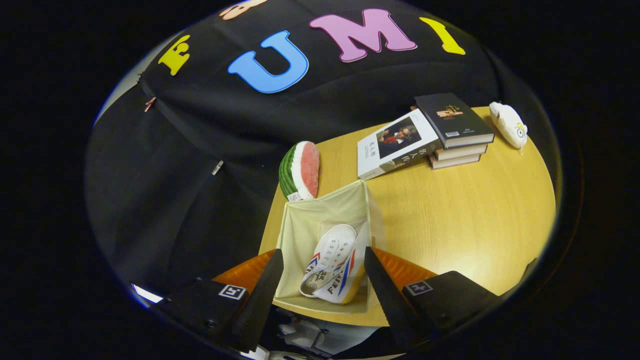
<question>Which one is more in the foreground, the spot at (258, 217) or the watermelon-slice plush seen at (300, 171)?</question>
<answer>The watermelon-slice plush seen at (300, 171)</answer>
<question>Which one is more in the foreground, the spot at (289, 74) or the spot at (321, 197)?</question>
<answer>The spot at (321, 197)</answer>
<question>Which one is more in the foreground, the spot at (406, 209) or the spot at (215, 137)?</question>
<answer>The spot at (406, 209)</answer>
